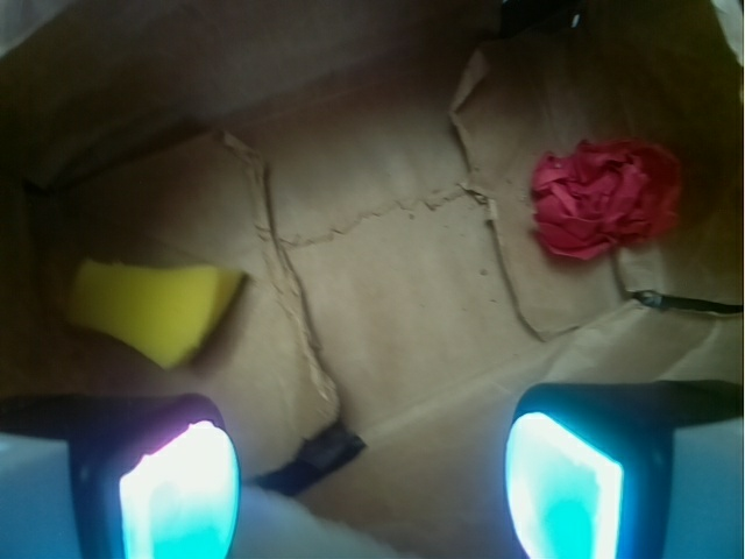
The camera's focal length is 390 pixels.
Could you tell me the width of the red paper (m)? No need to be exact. roughly 0.07 m
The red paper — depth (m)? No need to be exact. roughly 0.17 m
